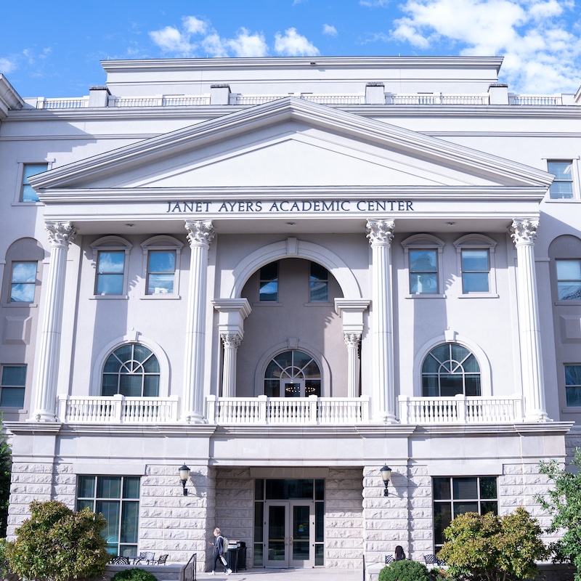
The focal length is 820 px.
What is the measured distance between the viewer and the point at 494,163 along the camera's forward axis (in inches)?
1257

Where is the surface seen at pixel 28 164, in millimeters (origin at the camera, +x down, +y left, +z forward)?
(-5805, 12062, 37625)

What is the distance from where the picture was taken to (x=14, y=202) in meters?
36.7

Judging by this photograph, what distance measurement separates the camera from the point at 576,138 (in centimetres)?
3709

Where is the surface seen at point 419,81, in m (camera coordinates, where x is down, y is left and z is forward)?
(-11.88, -7.33, 46.47)

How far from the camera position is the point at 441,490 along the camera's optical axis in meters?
29.2

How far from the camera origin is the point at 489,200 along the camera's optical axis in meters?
32.2

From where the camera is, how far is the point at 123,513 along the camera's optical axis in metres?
29.7

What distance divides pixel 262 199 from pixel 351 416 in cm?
920

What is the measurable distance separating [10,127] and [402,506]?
80.8 ft

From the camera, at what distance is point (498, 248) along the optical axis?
33438 mm

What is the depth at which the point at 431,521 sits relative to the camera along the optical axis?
28.6 metres

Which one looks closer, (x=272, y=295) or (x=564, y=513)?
(x=564, y=513)

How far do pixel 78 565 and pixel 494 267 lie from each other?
64.9 feet

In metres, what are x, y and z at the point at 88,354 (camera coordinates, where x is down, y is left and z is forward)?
(2.57, 8.14, 33.00)

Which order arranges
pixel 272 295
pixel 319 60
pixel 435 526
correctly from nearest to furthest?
pixel 435 526 → pixel 272 295 → pixel 319 60

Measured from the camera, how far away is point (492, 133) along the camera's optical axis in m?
37.4

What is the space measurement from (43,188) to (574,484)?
889 inches

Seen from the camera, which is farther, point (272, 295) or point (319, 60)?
point (319, 60)

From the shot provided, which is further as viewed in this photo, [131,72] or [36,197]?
[131,72]

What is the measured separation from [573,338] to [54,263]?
21.5 metres

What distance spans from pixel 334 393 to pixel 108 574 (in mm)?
13299

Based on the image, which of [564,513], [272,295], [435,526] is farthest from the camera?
[272,295]
